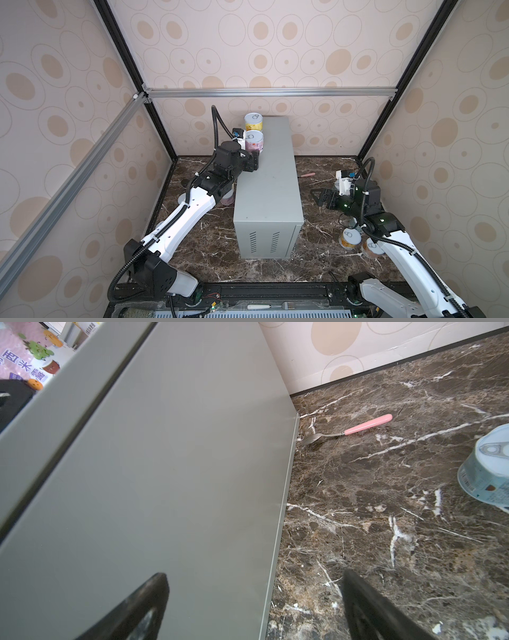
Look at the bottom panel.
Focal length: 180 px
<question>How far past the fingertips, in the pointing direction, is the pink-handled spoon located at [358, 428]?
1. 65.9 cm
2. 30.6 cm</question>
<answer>2</answer>
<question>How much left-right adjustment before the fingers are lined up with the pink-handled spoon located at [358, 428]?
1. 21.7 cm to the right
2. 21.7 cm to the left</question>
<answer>1</answer>
